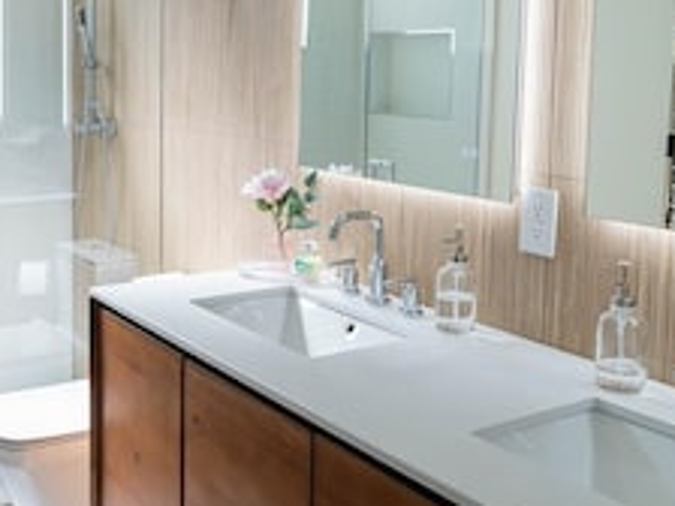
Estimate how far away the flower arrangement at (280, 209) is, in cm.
235.9
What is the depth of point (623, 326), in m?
1.547
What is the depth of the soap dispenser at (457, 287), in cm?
189.6
